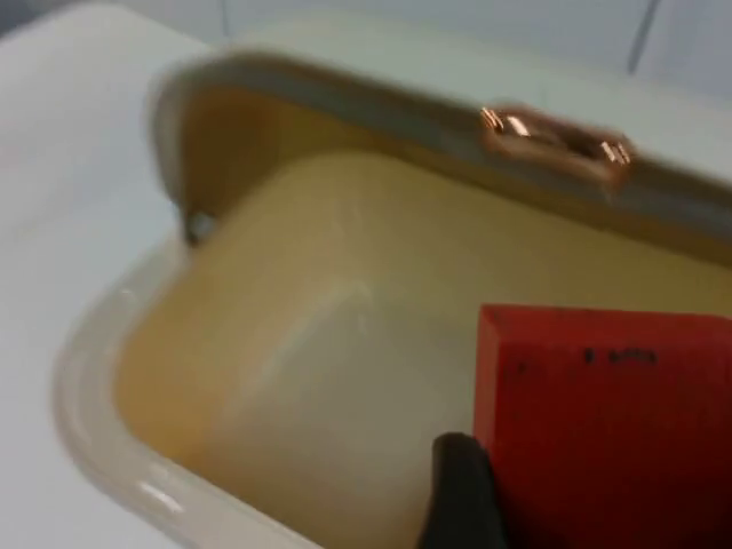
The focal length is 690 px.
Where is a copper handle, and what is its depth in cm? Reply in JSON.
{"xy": [557, 136], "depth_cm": 22.5}
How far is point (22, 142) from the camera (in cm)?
62.4
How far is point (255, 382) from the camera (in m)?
0.45
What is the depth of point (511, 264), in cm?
41.8
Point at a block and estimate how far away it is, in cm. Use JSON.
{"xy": [606, 424], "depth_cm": 10.3}
